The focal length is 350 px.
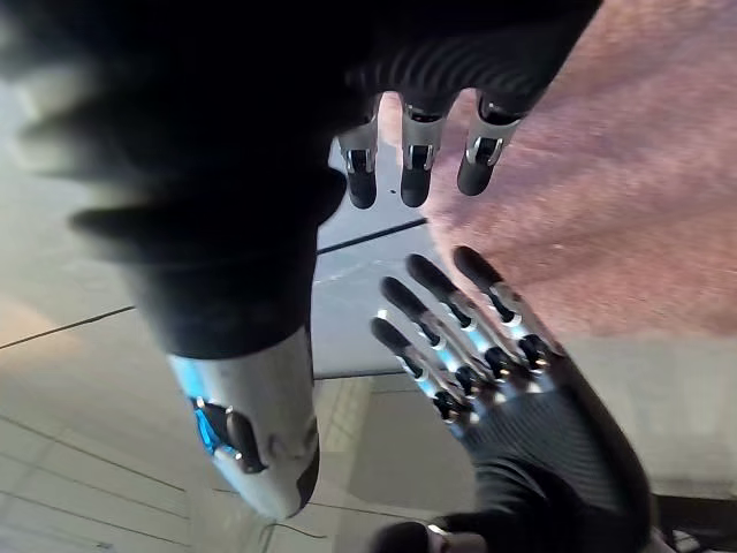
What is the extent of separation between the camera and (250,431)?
0.254 feet

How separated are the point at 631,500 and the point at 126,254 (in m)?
0.190

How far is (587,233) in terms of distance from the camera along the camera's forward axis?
0.653 ft

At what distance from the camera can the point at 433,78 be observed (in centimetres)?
7.7

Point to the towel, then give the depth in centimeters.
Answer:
(599, 206), 18.8 centimeters

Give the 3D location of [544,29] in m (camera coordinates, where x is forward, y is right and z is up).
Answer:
(0.072, 0.039, 0.054)

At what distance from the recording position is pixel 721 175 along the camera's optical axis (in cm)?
16.1

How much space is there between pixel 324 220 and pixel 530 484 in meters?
0.162

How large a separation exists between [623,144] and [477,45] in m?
0.141

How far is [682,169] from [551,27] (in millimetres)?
149

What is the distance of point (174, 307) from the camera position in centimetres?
5.9

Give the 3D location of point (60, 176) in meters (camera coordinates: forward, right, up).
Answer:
(0.050, -0.043, 0.016)

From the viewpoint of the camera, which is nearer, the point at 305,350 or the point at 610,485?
the point at 305,350

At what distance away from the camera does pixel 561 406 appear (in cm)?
16.2

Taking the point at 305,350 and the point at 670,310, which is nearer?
the point at 305,350

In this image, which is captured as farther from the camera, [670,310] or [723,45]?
[670,310]

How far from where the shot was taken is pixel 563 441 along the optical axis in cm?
15.6

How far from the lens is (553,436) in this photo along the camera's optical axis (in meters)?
0.161
